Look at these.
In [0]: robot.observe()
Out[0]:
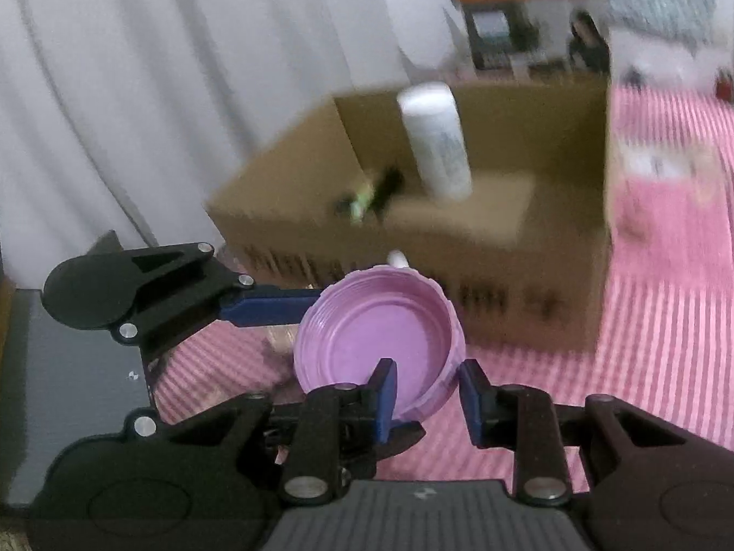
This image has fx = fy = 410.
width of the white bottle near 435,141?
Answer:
2.1in
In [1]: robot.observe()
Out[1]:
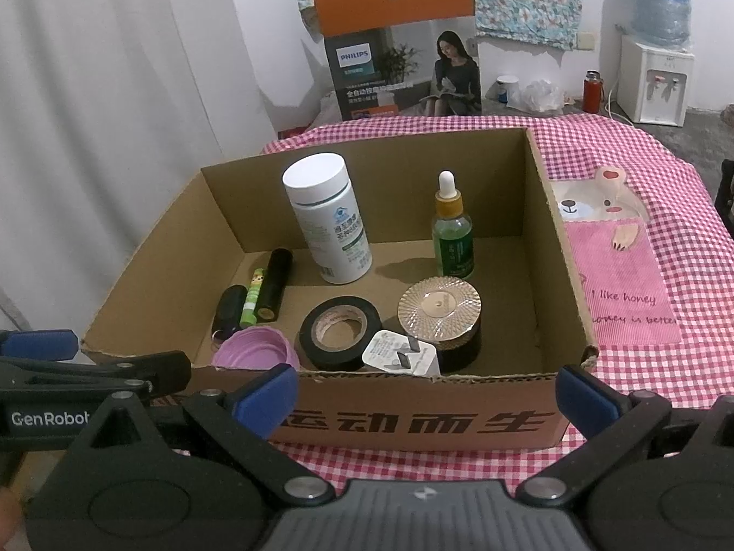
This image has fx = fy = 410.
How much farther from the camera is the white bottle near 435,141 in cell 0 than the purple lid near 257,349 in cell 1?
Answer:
2.3in
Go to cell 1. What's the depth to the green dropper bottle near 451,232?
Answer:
12.7in
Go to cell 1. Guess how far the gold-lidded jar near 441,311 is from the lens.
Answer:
11.4in
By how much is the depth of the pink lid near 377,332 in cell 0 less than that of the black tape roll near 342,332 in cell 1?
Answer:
6.2in
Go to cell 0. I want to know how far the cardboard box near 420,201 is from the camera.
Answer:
17.5in
